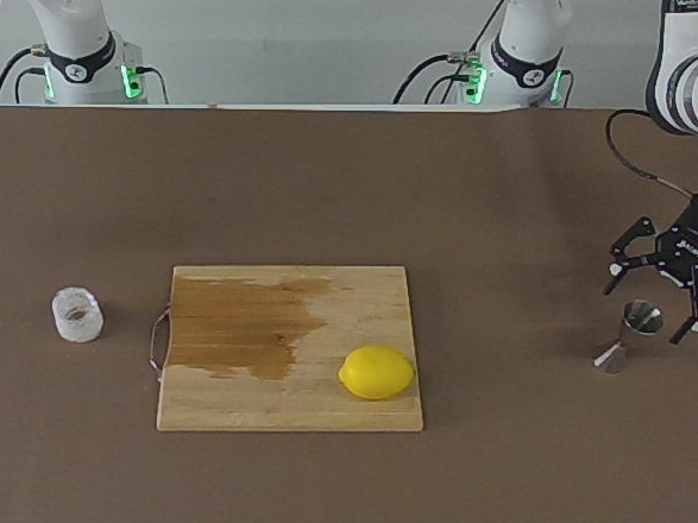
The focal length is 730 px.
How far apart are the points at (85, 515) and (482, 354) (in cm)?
53.7
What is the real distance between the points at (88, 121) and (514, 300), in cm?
73.8
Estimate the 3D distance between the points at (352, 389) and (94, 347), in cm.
34.6
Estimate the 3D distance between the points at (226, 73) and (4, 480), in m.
1.372
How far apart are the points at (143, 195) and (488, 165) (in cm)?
55.1
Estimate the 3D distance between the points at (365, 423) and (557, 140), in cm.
60.3
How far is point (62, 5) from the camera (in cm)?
120.5
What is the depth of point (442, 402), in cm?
93.4
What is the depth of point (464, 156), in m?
1.194
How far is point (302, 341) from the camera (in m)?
0.965
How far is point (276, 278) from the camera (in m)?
1.021
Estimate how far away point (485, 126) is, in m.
1.232
